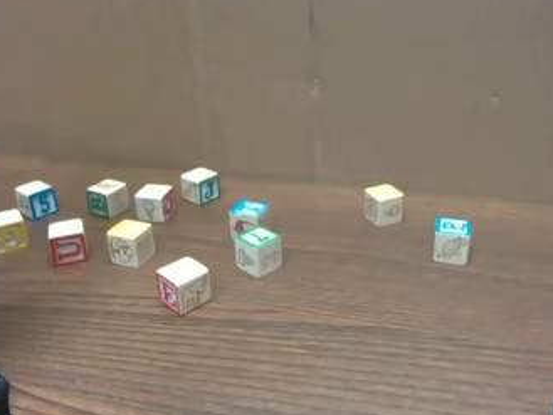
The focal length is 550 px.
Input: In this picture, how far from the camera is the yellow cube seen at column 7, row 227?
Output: I'd estimate 508 millimeters.
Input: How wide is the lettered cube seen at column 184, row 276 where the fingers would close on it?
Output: Looks like 42 millimeters.
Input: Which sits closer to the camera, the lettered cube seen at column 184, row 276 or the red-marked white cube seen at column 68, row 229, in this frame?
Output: The lettered cube is nearer.
